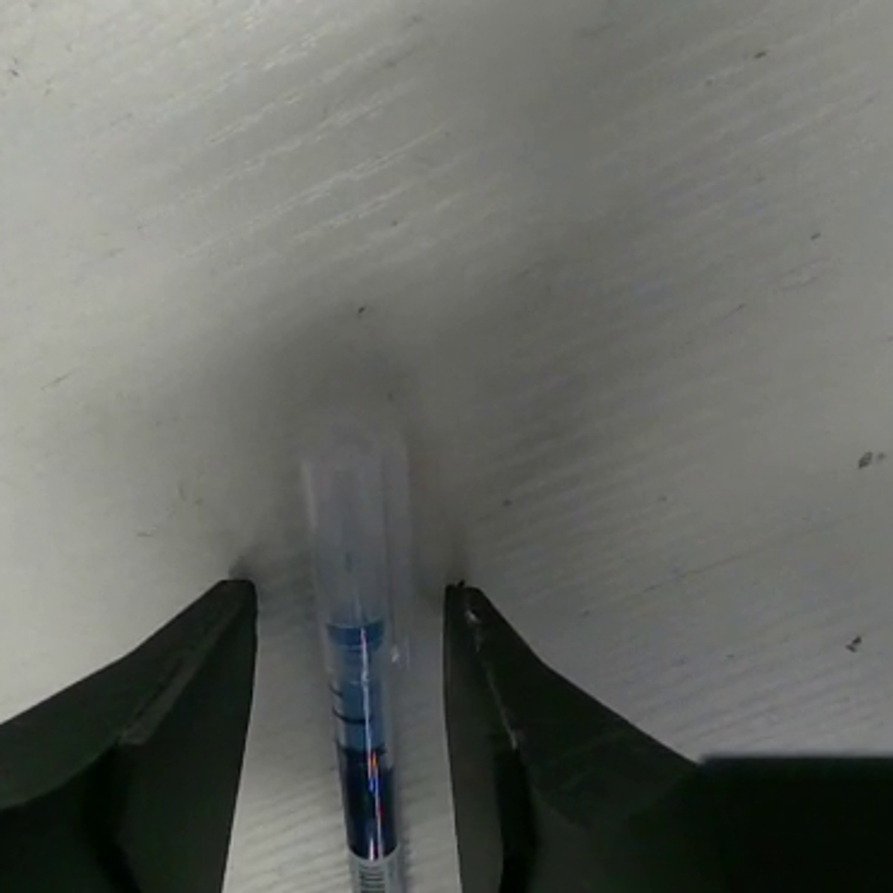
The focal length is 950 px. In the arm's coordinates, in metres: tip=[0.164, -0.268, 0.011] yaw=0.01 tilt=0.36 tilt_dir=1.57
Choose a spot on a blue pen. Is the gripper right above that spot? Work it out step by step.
Blue pen: at (357, 470)
Going straight down, the gripper lands at: (344, 603)
Offset right in the image ≈ 0.002 m
Offset up in the image ≈ 0.024 m
Image right, in the arm's axes = (cos(yaw), sin(yaw)) = (cos(0.01), sin(0.01)) = (1.000, 0.010)
Image up, in the arm's axes = (-sin(yaw), cos(yaw)) = (-0.010, 1.000)
Move = offset right × image right + offset up × image up = 0.002 × (1.000, 0.010) + 0.024 × (-0.010, 1.000) = (0.002, 0.024) m
Goal = tip + move = (0.164, -0.268) + (0.002, 0.024) = (0.166, -0.244) m
Length of the move = √(0.002² + 0.024²) = 0.024 m
Lined up (within 0.02 m)? 0.024 ≥ 0.02, so no
